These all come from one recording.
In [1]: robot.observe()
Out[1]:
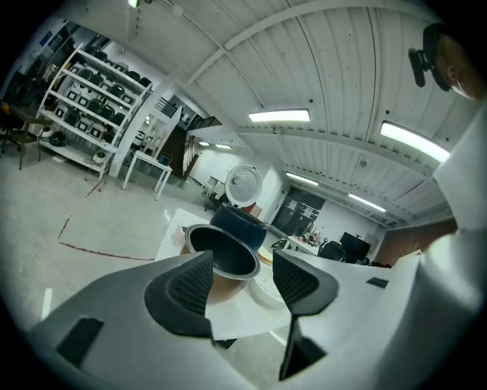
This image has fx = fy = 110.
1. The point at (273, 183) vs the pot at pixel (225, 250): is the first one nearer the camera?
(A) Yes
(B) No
B
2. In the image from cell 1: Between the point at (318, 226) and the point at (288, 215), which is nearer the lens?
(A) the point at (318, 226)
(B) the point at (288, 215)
A
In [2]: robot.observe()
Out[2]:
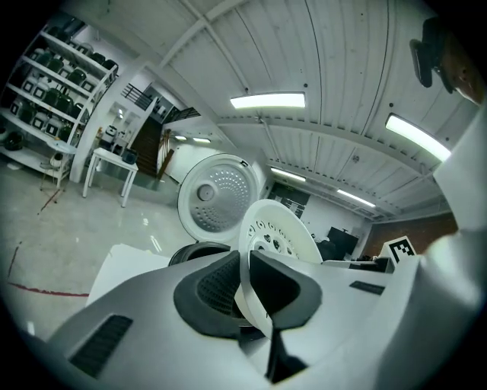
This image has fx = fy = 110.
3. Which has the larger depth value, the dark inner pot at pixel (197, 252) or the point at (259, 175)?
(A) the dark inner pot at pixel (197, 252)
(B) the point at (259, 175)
B
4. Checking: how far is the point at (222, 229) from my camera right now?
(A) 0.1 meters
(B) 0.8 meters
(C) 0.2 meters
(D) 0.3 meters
D
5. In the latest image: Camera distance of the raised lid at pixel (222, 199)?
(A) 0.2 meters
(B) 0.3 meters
B
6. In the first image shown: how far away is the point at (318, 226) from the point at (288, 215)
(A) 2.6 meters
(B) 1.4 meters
B
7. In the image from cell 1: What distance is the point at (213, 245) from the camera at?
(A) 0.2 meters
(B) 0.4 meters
B
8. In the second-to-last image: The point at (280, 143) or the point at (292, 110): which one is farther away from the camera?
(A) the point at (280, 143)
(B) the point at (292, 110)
A
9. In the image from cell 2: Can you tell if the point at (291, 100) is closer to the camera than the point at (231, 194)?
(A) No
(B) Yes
A
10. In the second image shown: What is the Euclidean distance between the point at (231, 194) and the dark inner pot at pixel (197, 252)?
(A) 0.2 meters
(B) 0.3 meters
A
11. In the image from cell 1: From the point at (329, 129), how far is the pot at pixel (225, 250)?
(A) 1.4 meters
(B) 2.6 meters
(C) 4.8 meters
B
